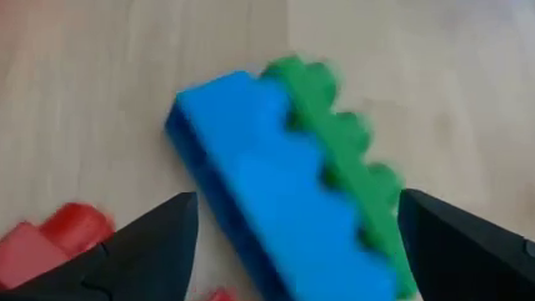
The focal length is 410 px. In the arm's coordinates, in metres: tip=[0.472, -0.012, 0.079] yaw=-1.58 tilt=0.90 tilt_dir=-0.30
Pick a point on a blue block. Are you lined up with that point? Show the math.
Blue block: pixel (281, 225)
Where the gripper would land if lowered straight down: (220, 267)
Gap right in the picture ~ 0.017 m
Gap up in the picture ~ 0.012 m
Picture right, in the arm's axes = (cos(yaw), sin(yaw)) = (cos(-1.58), sin(-1.58)) = (-0.009, -1.000)
Picture up, in the arm's axes = (-sin(yaw), cos(yaw)) = (1.000, -0.009)
Move = gap right * picture right + gap up * picture up = 0.017 * (-0.009, -1.000) + 0.012 * (1.000, -0.009) = (0.012, -0.017) m
New position = tip + move = (0.472, -0.012) + (0.012, -0.017) = (0.484, -0.029) m
Distance to move = sqrt(0.012**2 + (-0.017)**2) = 0.021 m
Lined up (within 0.02 m)? 0.021 >= 0.02, so no
